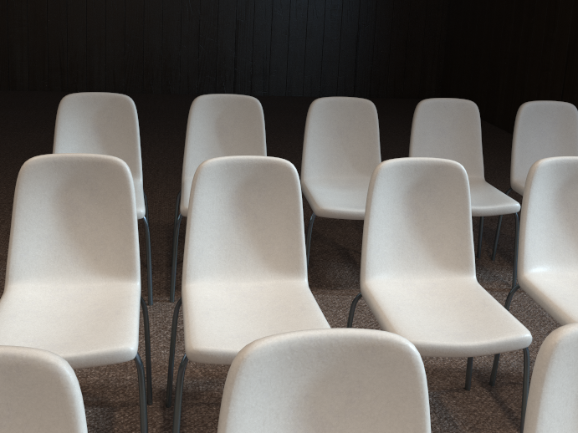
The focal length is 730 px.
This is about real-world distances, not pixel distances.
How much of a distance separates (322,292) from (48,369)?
8.09 feet

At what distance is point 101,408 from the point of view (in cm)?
268

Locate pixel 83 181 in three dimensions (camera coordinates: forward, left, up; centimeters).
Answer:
(247, 69, 12)

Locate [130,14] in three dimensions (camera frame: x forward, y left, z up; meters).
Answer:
(8.22, 1.82, 2.31)

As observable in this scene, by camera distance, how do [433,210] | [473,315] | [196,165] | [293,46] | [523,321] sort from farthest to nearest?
1. [293,46]
2. [196,165]
3. [523,321]
4. [433,210]
5. [473,315]

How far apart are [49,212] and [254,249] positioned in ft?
2.30

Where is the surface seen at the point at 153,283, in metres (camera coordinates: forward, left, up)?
(3.65, 0.66, -0.32)

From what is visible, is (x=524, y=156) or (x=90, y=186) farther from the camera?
(x=524, y=156)

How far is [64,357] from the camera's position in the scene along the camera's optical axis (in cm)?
210

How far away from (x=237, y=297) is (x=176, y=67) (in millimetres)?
6441

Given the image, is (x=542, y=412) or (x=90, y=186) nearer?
(x=542, y=412)

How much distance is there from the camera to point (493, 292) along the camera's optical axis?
3758 mm

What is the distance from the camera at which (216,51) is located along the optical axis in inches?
336

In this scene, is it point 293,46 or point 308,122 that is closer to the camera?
point 308,122

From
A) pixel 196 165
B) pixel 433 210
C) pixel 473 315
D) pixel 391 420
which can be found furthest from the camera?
pixel 196 165

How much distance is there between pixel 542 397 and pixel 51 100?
7.27 metres

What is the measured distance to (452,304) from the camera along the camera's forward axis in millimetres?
2538

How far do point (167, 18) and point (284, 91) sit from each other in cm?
165

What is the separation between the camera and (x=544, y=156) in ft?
13.3

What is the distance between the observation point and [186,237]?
2509mm

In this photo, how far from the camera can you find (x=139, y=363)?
7.24 ft

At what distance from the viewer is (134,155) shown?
3597mm

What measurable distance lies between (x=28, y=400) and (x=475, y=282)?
5.81ft
